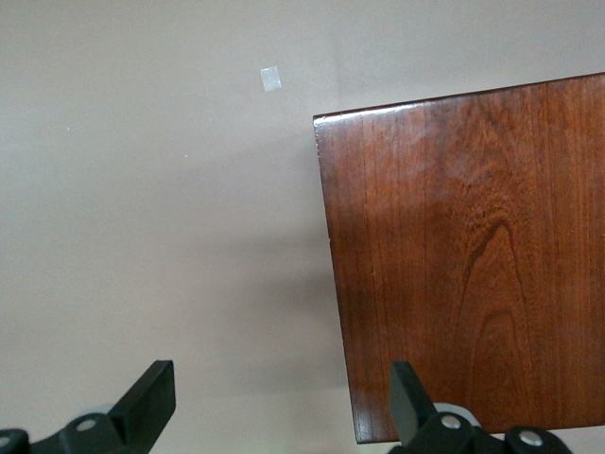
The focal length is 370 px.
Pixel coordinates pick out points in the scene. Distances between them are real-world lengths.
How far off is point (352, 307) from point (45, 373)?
2.004 ft

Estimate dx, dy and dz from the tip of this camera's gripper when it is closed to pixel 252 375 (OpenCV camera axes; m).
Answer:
(-0.079, 0.183, 0.456)

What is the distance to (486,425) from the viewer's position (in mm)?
374

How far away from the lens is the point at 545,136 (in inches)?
12.20

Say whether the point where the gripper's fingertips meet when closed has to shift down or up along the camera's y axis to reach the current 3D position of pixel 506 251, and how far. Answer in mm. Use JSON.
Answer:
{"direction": "up", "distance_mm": 44}

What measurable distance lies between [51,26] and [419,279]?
60.0 centimetres

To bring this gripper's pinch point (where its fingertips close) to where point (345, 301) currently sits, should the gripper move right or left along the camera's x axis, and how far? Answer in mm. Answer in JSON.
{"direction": "right", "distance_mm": 49}

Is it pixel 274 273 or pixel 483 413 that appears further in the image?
pixel 274 273

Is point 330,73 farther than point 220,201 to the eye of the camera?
No

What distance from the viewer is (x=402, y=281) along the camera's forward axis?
345mm

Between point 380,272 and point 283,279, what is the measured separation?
259mm

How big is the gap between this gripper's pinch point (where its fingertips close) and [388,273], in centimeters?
20.1

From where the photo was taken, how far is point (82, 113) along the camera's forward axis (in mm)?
540

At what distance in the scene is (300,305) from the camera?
586 millimetres

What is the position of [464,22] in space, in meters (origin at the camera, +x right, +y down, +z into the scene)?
(0.210, -0.276, 0.480)

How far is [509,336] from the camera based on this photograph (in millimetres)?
352

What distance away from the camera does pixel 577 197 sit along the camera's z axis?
0.319m

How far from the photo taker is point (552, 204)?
0.322 m

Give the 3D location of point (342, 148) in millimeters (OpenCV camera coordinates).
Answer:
(33, -73, 321)

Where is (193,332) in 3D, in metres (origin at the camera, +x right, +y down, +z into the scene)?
(-0.187, 0.169, 0.609)

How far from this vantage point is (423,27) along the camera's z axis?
1.590 feet

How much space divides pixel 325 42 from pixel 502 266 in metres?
0.366

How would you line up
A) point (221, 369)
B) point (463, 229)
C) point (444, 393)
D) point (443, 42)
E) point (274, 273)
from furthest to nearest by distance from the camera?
point (221, 369) > point (274, 273) > point (443, 42) > point (444, 393) > point (463, 229)

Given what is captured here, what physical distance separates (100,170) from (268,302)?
330 mm

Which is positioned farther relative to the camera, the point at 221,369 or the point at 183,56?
the point at 221,369

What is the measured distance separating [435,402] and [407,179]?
0.229m

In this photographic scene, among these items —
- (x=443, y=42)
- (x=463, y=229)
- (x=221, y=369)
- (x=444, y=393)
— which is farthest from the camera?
(x=221, y=369)
